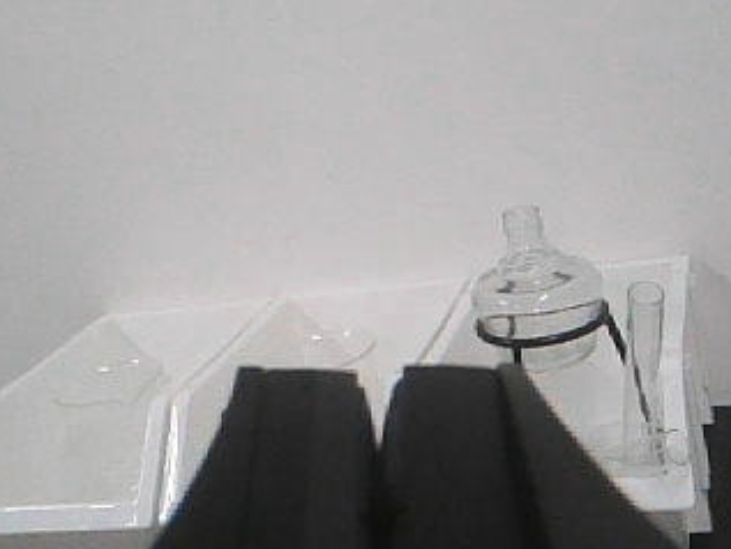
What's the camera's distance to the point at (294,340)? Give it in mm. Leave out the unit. 863
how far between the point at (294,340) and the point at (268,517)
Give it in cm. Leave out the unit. 77.0
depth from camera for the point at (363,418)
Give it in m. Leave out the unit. 0.110
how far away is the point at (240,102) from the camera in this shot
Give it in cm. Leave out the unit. 86.3
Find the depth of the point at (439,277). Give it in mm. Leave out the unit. 867
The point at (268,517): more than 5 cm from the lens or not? Yes
